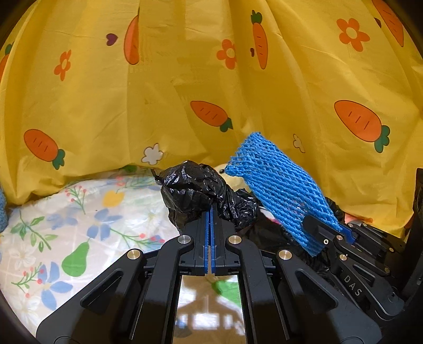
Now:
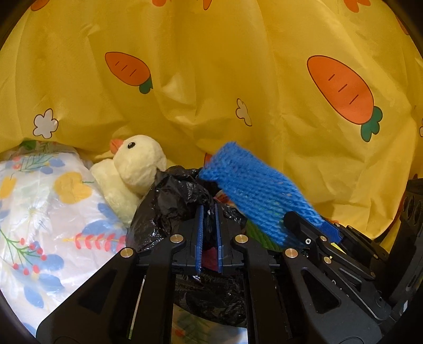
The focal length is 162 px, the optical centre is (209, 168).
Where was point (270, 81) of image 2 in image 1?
[313, 121]
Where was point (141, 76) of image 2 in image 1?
[220, 119]
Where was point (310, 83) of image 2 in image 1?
[338, 120]
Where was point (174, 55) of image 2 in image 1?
[245, 104]
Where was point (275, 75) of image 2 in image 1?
[316, 116]
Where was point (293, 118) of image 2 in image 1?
[331, 144]
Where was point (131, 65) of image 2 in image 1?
[212, 110]
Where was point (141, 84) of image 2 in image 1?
[221, 125]
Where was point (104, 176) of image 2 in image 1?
hidden
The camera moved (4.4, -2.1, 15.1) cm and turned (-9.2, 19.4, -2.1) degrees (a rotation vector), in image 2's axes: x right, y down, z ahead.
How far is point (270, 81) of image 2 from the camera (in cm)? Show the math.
Same point in image 1: (313, 121)
Lens distortion: too large to triangulate
Depth by eye ≈ 23.0 cm
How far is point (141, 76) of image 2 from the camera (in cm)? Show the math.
Same point in image 1: (220, 119)
Lens distortion: too large to triangulate
Depth by eye ≈ 32.9 cm
